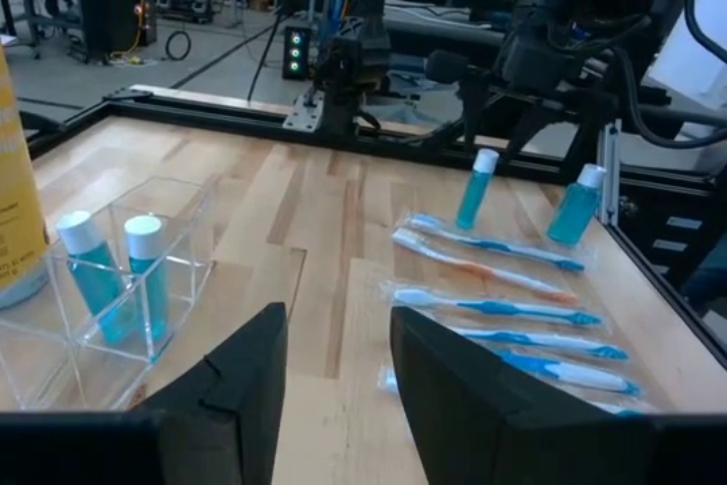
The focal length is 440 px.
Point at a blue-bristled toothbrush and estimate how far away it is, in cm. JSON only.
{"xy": [411, 295], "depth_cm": 39.4}
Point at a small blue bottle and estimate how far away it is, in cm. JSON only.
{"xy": [582, 200], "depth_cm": 48.2}
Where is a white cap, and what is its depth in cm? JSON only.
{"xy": [142, 227], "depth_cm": 28.6}
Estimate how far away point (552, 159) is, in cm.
67.9
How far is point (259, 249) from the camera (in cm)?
44.4
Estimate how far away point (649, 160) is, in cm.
71.3
